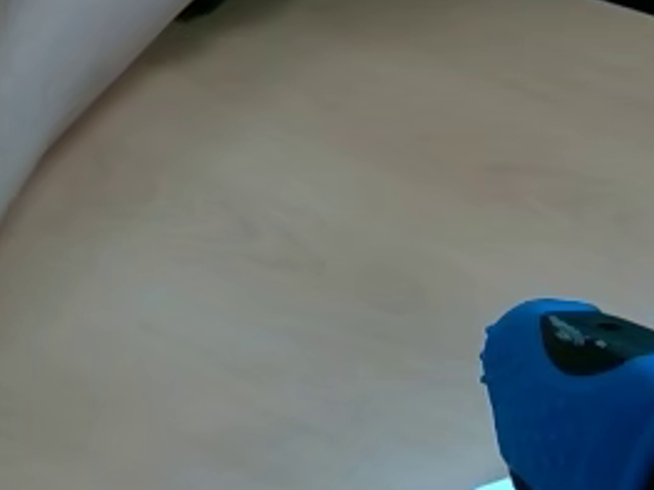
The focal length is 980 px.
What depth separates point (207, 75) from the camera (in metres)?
0.553

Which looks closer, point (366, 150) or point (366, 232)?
point (366, 232)

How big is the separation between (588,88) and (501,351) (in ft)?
1.709

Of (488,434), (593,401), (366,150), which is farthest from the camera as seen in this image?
(366,150)

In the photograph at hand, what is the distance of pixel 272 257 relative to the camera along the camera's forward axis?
471mm

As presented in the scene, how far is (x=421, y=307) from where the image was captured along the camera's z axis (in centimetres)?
46.9

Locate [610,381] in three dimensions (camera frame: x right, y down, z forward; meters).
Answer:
(0.026, 0.013, 0.096)

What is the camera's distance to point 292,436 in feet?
1.335

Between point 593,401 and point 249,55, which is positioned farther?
point 249,55

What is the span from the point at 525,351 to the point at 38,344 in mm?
337

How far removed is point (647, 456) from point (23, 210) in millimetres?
411

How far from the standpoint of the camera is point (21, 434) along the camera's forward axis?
0.381 metres

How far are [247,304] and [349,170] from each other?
0.110m

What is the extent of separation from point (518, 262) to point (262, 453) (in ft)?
0.574

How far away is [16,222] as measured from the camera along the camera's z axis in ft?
1.492

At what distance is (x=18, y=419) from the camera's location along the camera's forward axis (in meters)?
0.385

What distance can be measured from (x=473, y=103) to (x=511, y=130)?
28mm

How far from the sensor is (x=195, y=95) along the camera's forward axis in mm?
540

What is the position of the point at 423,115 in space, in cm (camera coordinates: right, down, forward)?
(5.2, -7.1, 56.3)

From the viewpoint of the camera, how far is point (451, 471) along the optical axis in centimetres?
41.2

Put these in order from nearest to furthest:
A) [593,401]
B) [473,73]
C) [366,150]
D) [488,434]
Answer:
[593,401]
[488,434]
[366,150]
[473,73]

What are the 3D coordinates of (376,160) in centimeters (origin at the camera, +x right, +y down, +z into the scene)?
(2.5, -4.4, 53.1)
